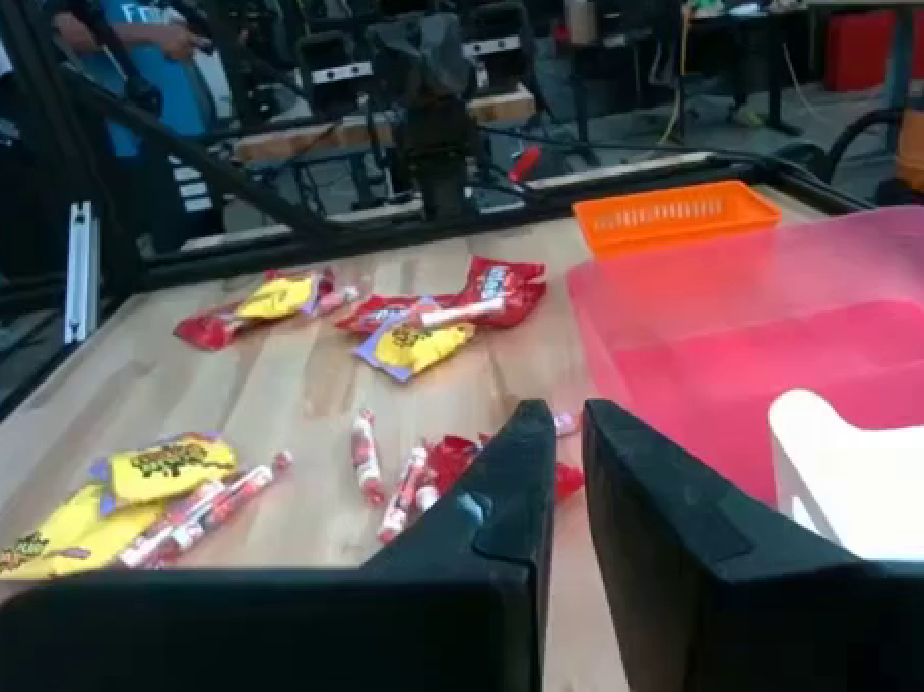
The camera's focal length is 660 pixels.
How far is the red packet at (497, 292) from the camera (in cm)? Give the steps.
Physical size ≈ 5.9 cm
Endpoints: (465, 289), (538, 298)
Apparent size = √((538 - 465)² + (298 - 289)²) = 74 px
Depth = focal length × physical size / apparent size = 660 × 5.9 / 74 = 52.6 cm
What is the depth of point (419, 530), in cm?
6.5
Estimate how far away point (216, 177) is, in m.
0.685
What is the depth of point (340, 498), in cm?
36.2
